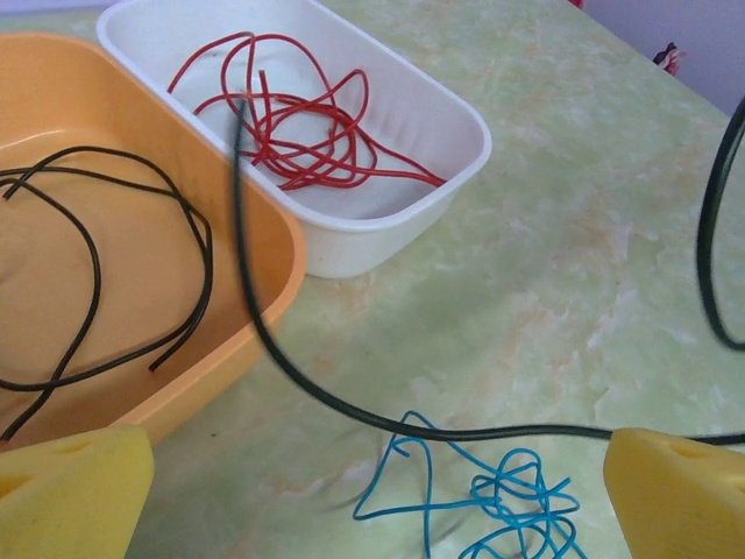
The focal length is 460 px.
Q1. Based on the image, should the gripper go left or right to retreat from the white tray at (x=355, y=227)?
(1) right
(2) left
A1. (1)

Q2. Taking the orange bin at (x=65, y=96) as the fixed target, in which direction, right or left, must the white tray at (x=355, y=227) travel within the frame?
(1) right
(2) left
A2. (2)

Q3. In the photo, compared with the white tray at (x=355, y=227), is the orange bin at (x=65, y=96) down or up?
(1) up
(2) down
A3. (1)

